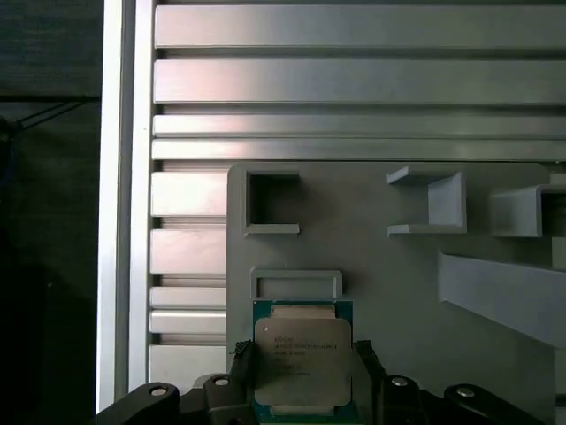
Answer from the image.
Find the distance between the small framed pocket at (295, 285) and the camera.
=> That's 221 millimetres.
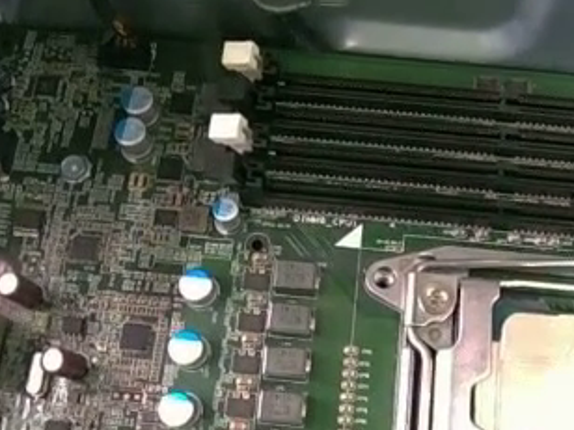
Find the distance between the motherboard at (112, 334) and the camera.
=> That's 181 millimetres.
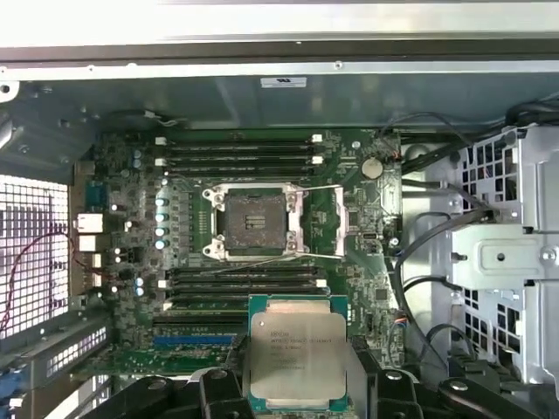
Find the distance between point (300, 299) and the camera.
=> That's 164 millimetres.
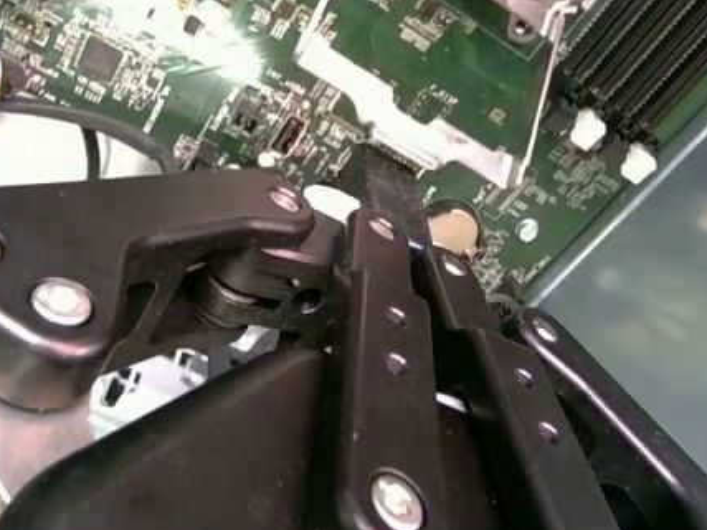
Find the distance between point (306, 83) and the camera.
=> That's 195 millimetres.
